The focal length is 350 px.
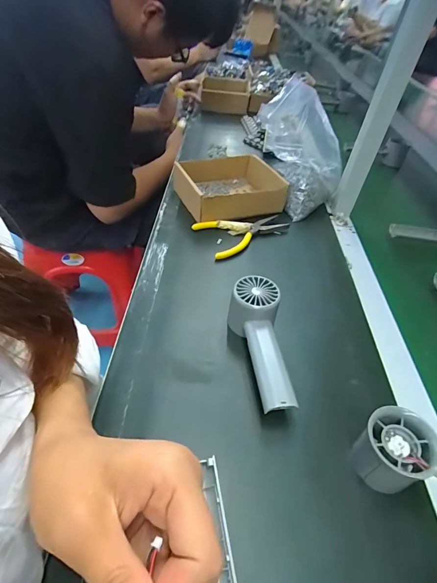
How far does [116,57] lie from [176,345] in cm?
56.5

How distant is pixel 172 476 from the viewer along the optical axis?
146mm

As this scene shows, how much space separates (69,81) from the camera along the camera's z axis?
68.4 centimetres

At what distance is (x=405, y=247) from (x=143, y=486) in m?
0.577

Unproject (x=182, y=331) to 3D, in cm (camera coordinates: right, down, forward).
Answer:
(-4.2, 4.7, 40.5)

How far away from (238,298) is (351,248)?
0.941 feet

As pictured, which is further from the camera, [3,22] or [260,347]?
[3,22]

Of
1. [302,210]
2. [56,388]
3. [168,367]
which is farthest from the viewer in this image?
[302,210]

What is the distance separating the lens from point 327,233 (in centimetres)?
57.9

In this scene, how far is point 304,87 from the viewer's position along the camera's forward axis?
53.8 centimetres

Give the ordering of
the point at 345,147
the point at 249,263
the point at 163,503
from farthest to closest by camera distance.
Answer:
1. the point at 345,147
2. the point at 249,263
3. the point at 163,503

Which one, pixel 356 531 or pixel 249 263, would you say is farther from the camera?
pixel 249 263

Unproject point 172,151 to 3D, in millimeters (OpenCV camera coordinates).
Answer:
(-126, -385, 950)

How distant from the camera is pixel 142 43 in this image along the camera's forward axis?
0.712m

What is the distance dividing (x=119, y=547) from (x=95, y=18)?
2.525 feet

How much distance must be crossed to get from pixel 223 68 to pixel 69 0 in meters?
0.616

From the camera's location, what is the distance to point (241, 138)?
89.0cm

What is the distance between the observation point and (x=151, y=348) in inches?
14.80

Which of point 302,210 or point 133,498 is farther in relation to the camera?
point 302,210

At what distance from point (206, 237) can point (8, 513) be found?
440 mm

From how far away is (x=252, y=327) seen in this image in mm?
387

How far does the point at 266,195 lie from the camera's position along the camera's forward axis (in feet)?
1.912

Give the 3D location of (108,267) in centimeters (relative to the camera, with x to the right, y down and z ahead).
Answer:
(-37.1, -8.0, 116.5)
